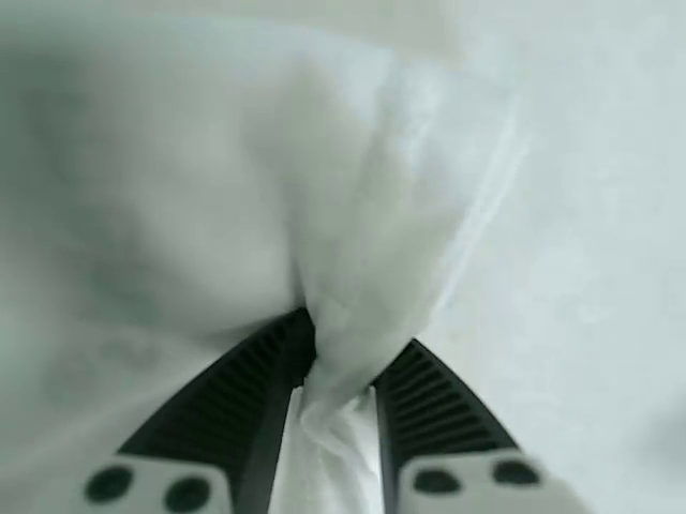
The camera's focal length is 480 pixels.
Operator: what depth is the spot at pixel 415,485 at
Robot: 3 inches
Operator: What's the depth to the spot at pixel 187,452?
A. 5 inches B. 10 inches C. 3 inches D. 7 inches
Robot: C.
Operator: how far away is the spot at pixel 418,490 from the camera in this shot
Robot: 3 inches
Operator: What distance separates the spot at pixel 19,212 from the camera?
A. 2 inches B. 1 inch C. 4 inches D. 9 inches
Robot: C.
